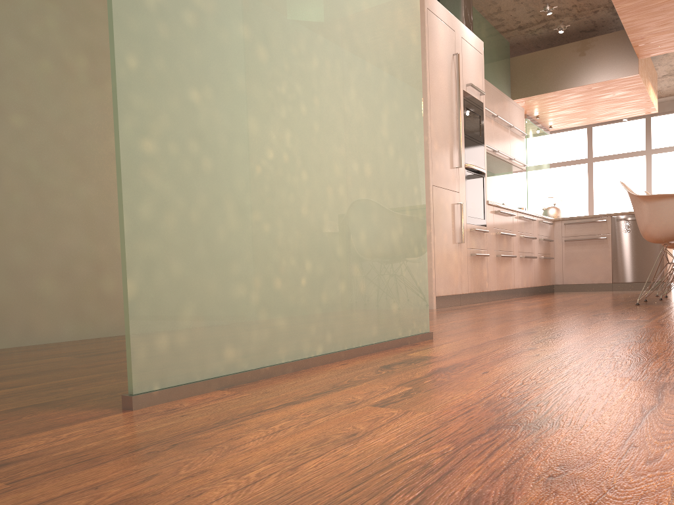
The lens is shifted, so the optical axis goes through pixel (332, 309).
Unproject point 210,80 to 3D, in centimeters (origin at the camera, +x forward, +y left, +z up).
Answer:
(127, 27, 50)

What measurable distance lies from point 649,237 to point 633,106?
18.5 feet

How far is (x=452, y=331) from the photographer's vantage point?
2.47 m

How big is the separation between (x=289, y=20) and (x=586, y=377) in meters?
1.14

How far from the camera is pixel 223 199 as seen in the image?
1.30 metres

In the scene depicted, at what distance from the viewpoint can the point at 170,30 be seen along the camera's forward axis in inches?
46.4

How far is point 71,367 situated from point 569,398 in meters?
1.39

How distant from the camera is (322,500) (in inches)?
23.9

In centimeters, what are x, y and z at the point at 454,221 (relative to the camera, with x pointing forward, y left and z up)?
(454, -95, 69)

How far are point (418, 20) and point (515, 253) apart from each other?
159 inches

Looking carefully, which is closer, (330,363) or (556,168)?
(330,363)

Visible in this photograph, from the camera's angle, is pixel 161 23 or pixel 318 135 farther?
pixel 318 135

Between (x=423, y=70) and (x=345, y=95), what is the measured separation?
108 inches

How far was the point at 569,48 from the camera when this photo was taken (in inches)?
295

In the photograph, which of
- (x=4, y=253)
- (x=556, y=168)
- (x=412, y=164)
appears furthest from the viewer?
(x=556, y=168)

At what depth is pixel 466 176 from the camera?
476 centimetres

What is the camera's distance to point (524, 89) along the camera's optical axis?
7854 millimetres

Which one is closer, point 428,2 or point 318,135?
point 318,135

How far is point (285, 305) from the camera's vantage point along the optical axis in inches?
58.2

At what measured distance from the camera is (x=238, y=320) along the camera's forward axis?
1337mm

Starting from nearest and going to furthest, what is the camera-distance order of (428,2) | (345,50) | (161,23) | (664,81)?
(161,23)
(345,50)
(428,2)
(664,81)

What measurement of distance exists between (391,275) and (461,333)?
0.59m

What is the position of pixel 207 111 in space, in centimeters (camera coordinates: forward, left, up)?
(126, 27, 43)
